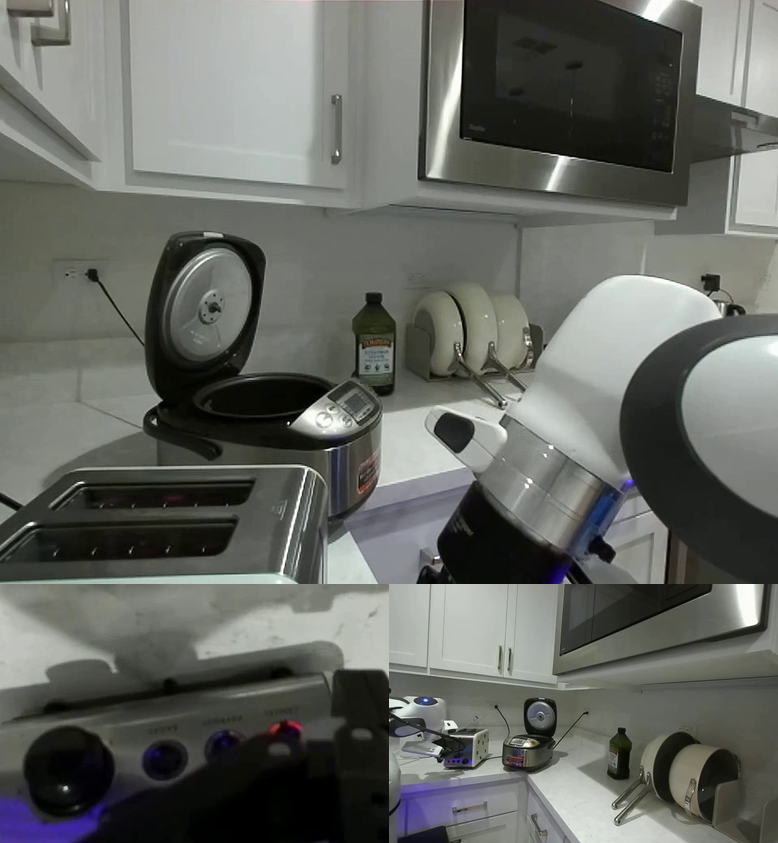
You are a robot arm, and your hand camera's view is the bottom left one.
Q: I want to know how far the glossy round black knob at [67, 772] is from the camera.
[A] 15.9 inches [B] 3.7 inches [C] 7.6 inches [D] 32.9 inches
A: C
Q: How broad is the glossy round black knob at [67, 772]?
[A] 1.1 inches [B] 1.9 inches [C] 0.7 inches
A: A
